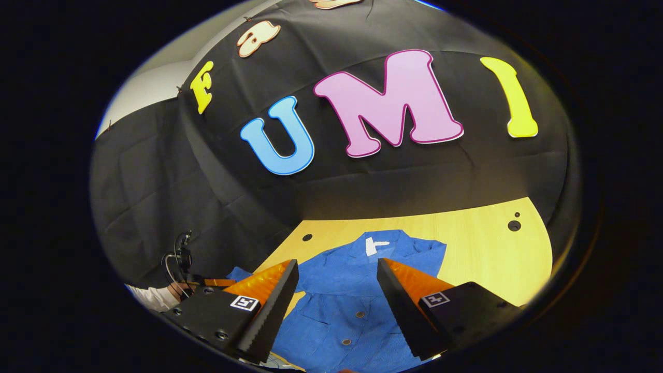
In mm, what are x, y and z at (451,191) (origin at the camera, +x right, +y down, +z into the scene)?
(407, 5, 467)

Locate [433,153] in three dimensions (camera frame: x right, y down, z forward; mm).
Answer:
(293, -123, 412)

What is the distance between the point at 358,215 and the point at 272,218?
1.916ft

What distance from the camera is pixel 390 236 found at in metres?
0.550

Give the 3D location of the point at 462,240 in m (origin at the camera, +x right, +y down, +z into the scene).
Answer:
(0.410, 0.178, 0.384)

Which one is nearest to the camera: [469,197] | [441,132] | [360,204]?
[441,132]

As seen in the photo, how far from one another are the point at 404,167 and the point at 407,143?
3.59 inches

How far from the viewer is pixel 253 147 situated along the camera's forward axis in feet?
2.171

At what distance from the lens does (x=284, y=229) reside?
104.5cm

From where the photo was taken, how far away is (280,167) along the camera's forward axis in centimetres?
68.4

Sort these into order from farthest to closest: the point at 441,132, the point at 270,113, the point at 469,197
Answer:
the point at 270,113 > the point at 469,197 > the point at 441,132

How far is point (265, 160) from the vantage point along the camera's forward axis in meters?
0.684

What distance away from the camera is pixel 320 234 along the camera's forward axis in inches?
29.62

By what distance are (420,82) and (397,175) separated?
0.340m

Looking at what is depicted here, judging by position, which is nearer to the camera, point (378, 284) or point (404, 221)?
point (378, 284)

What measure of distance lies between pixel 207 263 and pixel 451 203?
1418 mm

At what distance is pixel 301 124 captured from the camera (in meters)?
0.532

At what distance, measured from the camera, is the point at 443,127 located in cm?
34.1

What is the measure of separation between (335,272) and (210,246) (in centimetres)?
83.8

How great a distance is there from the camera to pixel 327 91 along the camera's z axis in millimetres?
414

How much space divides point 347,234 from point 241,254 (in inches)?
30.53

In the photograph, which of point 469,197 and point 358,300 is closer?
point 358,300

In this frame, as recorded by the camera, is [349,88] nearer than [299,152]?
Yes
